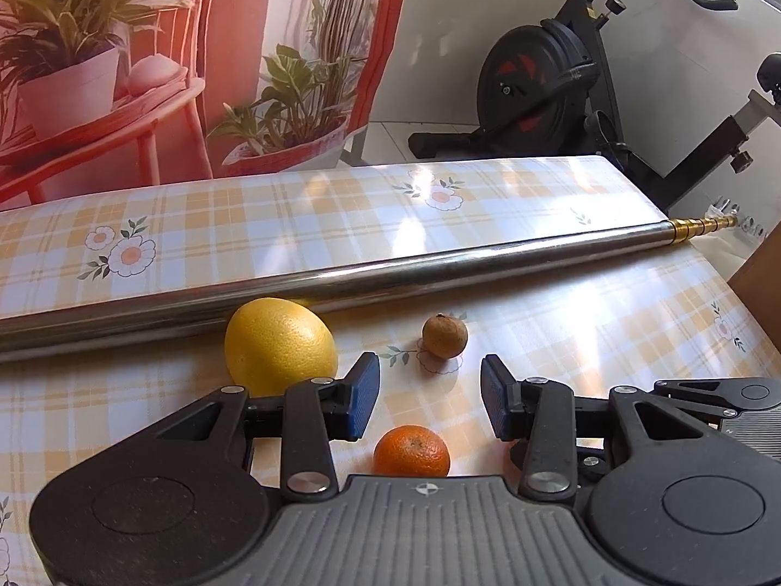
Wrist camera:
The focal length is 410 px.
Prompt: Should someone behind the camera, looking the same way, grab the long steel tube with their right or left hand to avoid reaching across their body?
Response: Left

Prompt: When the wrist drifts left in the image from above the lemon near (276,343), is it going toward or away from the small brown fruit near (446,336)?
Response: Away from

Prompt: If this photo were printed mirror-reversed across a two-page spread, which page would the long steel tube be on, left or right?
Response: Right

Prompt: If a finger tracing straight across the picture must touch the lemon before the small brown fruit near (446,336), does it start from the left or right?
Response: Left

